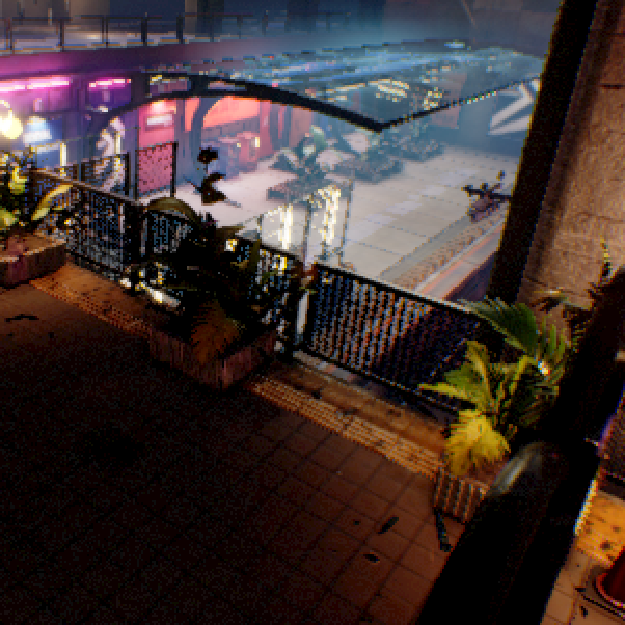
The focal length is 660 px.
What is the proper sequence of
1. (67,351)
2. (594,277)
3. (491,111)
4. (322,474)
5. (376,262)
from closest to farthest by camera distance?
1. (322,474)
2. (594,277)
3. (67,351)
4. (376,262)
5. (491,111)

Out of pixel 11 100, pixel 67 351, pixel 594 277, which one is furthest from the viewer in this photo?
pixel 11 100

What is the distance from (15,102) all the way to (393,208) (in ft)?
62.1

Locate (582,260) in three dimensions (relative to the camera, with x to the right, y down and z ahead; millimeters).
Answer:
(2475, -541, 6950)

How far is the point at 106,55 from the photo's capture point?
26343 millimetres

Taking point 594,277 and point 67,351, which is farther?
point 67,351

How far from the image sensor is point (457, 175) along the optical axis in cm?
4156

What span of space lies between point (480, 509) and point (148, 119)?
102 feet

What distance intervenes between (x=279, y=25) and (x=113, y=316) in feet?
211

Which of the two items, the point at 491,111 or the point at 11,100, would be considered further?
the point at 491,111

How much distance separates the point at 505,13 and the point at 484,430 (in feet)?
148

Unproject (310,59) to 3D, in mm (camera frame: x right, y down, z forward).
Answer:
(-298, -12954, 33367)

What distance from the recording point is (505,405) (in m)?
6.31

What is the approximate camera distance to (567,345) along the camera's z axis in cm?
594

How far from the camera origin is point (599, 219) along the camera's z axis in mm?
6742

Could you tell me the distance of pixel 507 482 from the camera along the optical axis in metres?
1.15

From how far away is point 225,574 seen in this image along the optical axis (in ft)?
16.9

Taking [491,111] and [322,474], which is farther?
[491,111]

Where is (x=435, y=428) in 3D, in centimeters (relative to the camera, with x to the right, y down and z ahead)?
(115, 114, 724)

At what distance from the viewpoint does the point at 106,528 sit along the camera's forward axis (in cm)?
529

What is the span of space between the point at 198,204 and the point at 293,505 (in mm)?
27045

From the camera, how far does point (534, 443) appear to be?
1.35 m

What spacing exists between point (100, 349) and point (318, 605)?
3.89 meters
